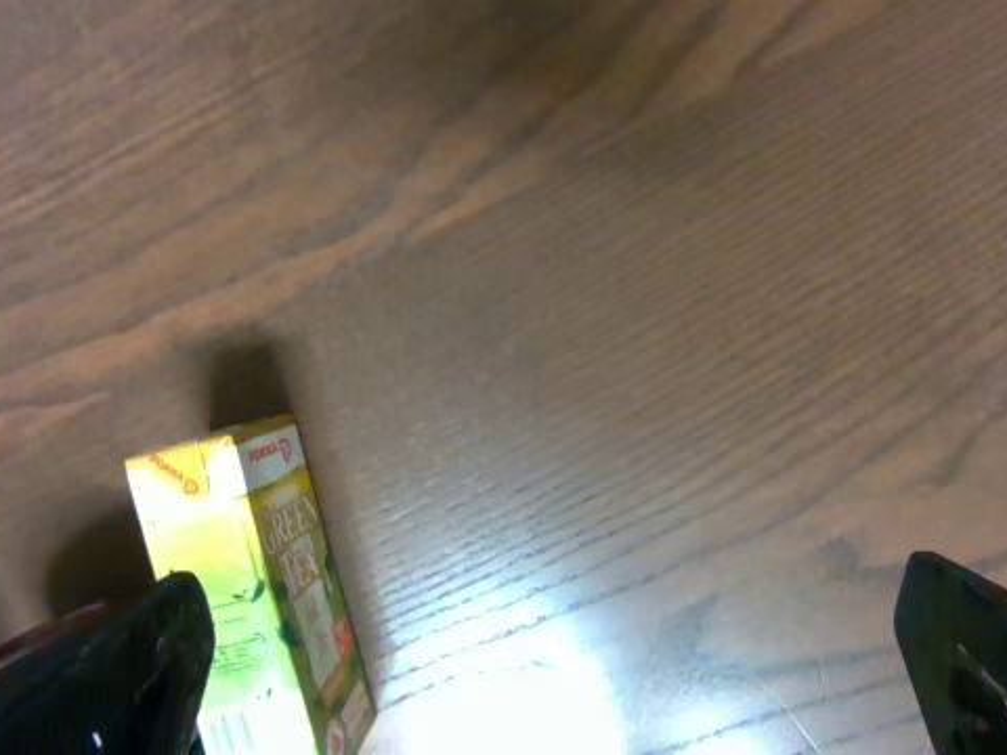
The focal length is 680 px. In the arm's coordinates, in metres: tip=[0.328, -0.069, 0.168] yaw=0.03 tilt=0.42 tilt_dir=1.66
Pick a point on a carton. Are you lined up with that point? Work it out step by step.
Carton: pixel (221, 489)
Where the gripper would land: (552, 458)
Gap right in the image ≈ -0.107 m
Gap up in the image ≈ -0.004 m
Image right, in the arm's axes = (cos(yaw), sin(yaw)) = (cos(0.03), sin(0.03)) = (1.000, 0.030)
Image up, in the arm's axes = (-sin(yaw), cos(yaw)) = (-0.030, 1.000)
Move = gap right × image right + gap up × image up = -0.107 × (1.000, 0.030) + (-0.004) × (-0.030, 1.000) = (-0.107, -0.007) m
Goal = tip + move = (0.328, -0.069) + (-0.107, -0.007) = (0.221, -0.076) m
Distance to move = √((-0.107)² + (-0.007)²) = 0.107 m
Lined up (within 0.02 m)? 0.107 ≥ 0.02, so no
